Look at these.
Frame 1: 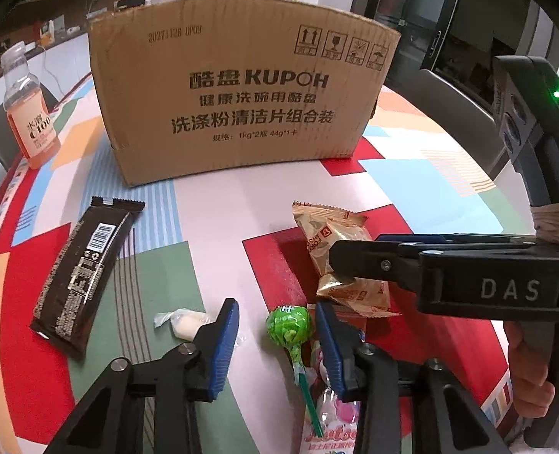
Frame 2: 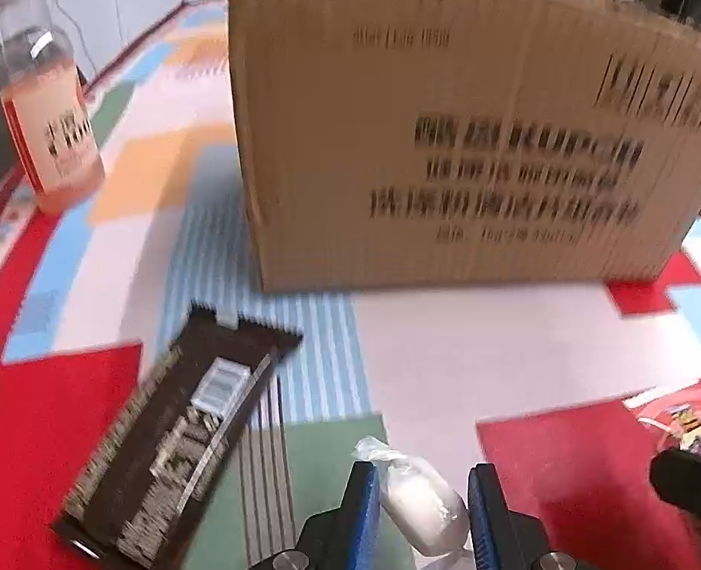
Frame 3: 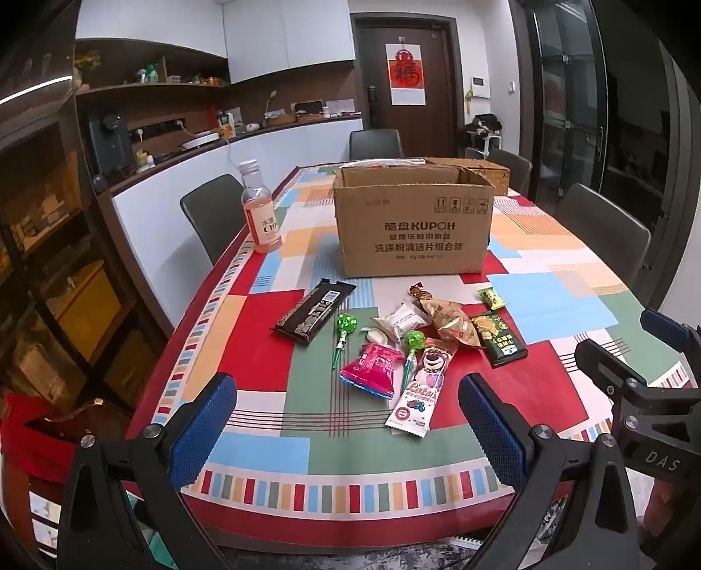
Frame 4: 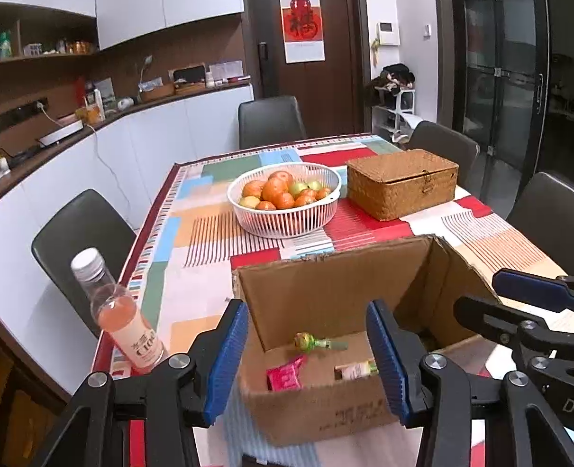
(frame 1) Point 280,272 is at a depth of 155 mm.
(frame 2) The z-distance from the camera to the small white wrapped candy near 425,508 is 108 mm.
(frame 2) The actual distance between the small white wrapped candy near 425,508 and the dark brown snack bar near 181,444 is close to 100 mm.
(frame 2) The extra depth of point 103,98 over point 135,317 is 228 mm.
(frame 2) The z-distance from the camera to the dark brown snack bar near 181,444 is 161 mm.
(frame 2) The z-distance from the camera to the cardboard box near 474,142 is 171 mm.
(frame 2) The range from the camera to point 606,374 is 197 mm.
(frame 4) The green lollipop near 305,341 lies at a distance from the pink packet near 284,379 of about 54 mm.
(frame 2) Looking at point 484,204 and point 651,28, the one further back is point 484,204.
